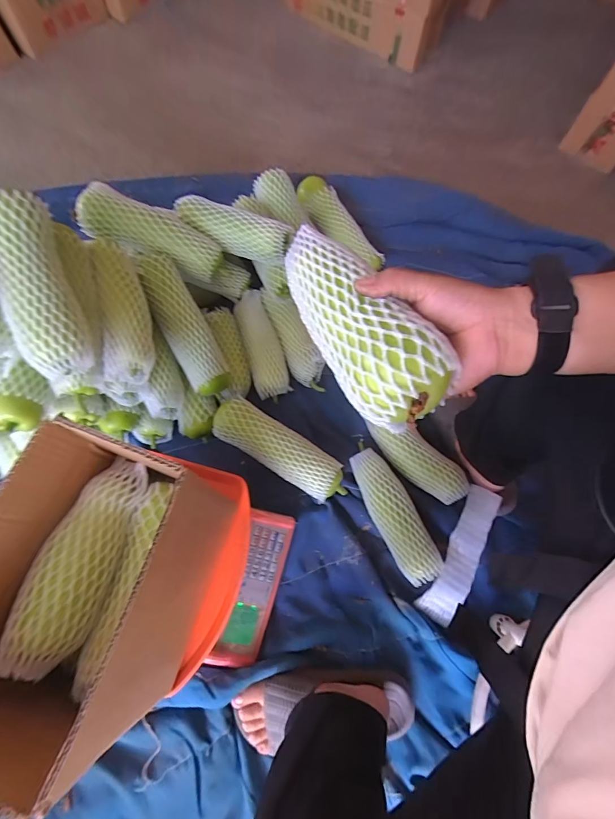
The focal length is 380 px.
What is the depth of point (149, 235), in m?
0.594
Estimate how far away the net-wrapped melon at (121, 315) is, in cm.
55.5
